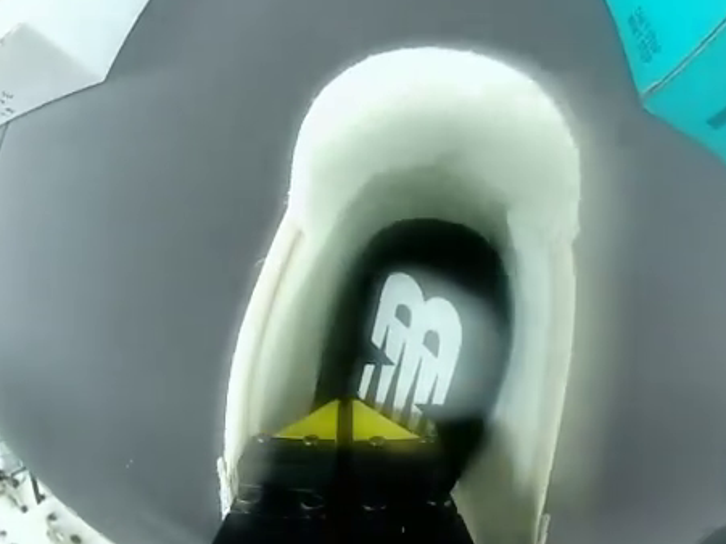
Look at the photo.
Between pixel column 559, row 317 and the printed insole seen at column 416, row 348, the one more in the foreground is pixel column 559, row 317.
Pixel column 559, row 317 and the printed insole seen at column 416, row 348 sit about 2 inches from each other.
From pixel column 519, row 45 to pixel column 295, row 482 it is 9 inches.
Seen from the camera, pixel column 279, row 155 lies at a depth of 6 inches.
Between pixel column 295, row 482 and pixel column 591, row 237, the more distant from the lens is pixel column 591, row 237.
The range from the camera to pixel column 279, row 354 is 3 inches.
Pixel column 359, row 290 sits 4 inches from the camera.
